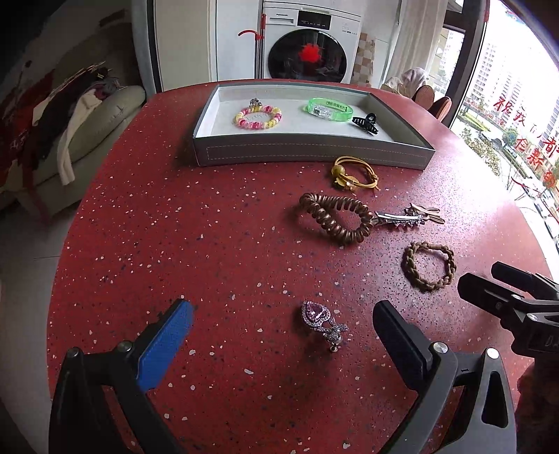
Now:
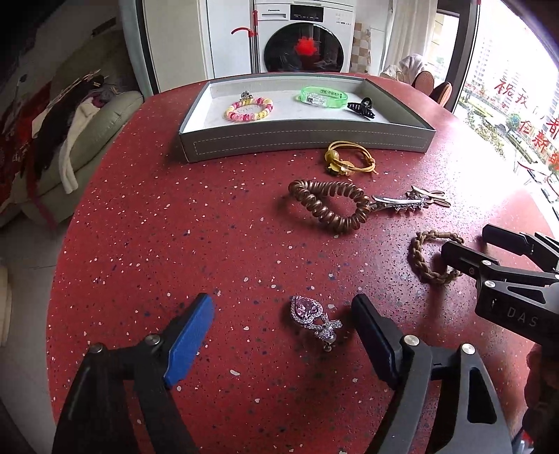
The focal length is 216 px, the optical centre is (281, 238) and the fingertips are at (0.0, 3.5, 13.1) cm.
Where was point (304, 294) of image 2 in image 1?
[313, 300]
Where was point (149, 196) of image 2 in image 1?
[158, 197]
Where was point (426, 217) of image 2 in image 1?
[422, 232]
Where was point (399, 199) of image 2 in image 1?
[399, 215]
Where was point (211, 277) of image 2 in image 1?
[225, 281]
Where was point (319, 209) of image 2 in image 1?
[328, 222]
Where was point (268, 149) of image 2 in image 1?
[278, 159]
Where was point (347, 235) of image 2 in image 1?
[351, 246]
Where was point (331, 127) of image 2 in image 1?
[338, 142]
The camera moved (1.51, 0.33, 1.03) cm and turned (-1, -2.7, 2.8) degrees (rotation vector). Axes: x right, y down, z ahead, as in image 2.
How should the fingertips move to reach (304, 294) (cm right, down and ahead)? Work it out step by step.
Same point in image 1: (313, 300)
Lens distortion: small
Without the rotation = (313, 300) rotated by (1, 2.7, -2.8) degrees = (326, 295)
Parallax in x = 326 - 304 = 22 px
Pixels from centre = 326 - 281 = 45 px
Depth = (focal length · move right - pixels from centre · move ahead) / parallax = (216 · 1.51 - 45 · 1.03) / 22 = (326.16 - 46.35) / 22 = 279.81 / 22 = 12.7 cm
Right of the camera = (x - centre x) · depth / focal length = (304 - 281) · 12.7 / 216 = 1.4 cm
Down from the camera = (y - centre y) · depth / focal length = (294 - 238) · 12.7 / 216 = 3.3 cm
Offset = (right, down, depth) - fingertips = (1.4, 3.3, 12.7) - (0.0, 3.5, 13.1) = (1.4, -0.2, -0.4) cm
Between the fingers? yes
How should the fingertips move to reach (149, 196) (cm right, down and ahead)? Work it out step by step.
Same point in image 1: (158, 197)
Lens distortion: too large to triangulate
Depth ≈ 17.4 cm
Right of the camera ≈ -12.6 cm
Down from the camera ≈ -4.1 cm
Offset = (right, down, depth) - fingertips = (-12.6, -4.1, 17.4) - (0.0, 3.5, 13.1) = (-12.6, -7.6, 4.3) cm
Between the fingers? no
